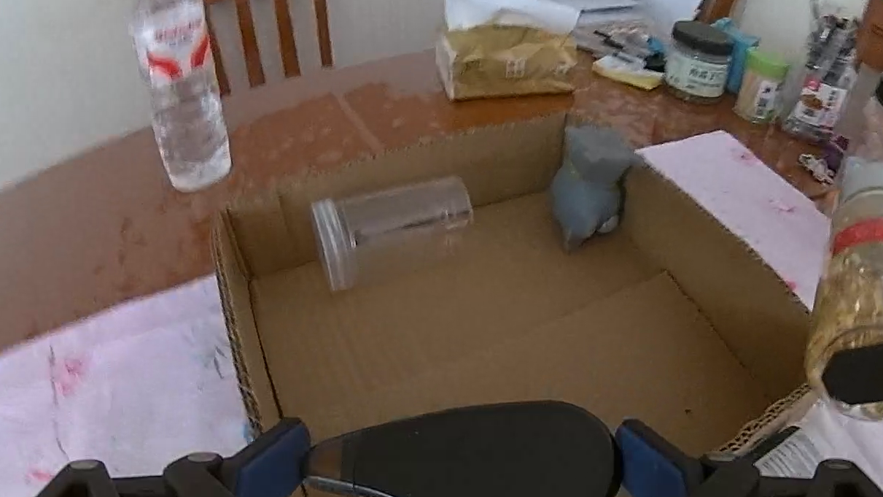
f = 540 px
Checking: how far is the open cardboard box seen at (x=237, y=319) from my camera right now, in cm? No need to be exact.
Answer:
24
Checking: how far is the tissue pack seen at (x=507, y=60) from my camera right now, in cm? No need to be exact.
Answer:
49
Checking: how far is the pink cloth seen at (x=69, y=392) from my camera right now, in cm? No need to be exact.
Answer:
27
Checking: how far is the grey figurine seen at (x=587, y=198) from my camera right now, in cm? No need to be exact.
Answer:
32
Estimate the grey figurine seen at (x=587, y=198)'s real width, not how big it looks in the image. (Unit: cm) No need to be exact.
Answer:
5
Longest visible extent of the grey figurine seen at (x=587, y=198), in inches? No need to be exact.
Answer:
3
